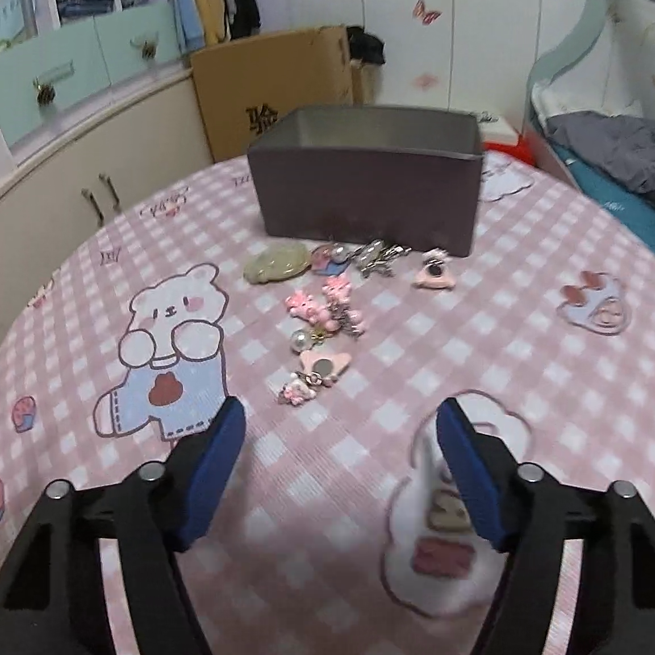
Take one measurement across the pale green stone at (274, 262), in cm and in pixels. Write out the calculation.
Actual size ≈ 4.2 cm
Endpoints: (244, 266), (310, 258)
Apparent size = √((310 − 244)² + (266 − 258)²) = 66 px
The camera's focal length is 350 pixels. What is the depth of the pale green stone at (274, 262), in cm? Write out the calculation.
Distance from the camera = focal length × actual size / apparent size = 350 × 4.2 / 66 = 22.3 cm
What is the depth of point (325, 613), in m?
0.09
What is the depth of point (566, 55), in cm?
100.2
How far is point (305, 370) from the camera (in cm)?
16.4
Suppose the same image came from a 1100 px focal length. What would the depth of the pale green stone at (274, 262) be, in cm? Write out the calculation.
Distance from the camera = focal length × actual size / apparent size = 1100 × 4.2 / 66 = 70.0 cm
